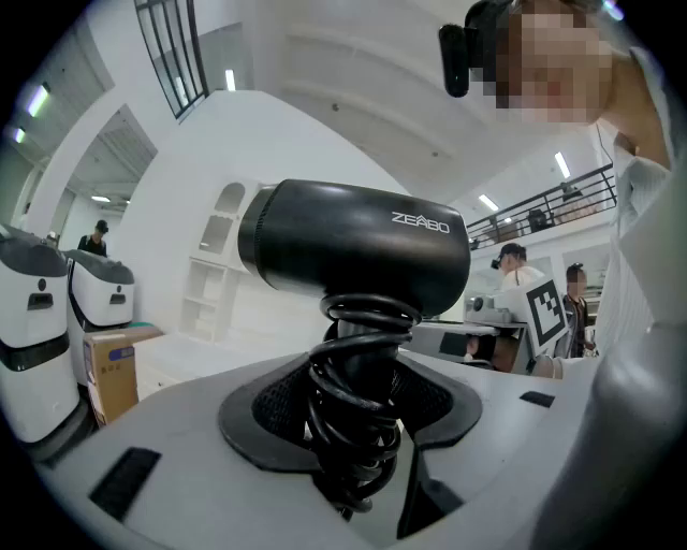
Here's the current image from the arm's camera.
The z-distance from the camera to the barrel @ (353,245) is 0.084 metres.
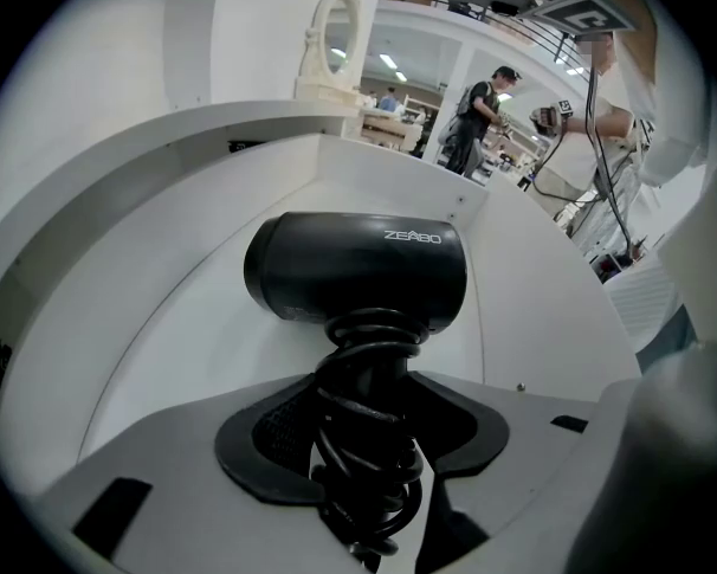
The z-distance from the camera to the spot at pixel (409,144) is 0.860 metres.
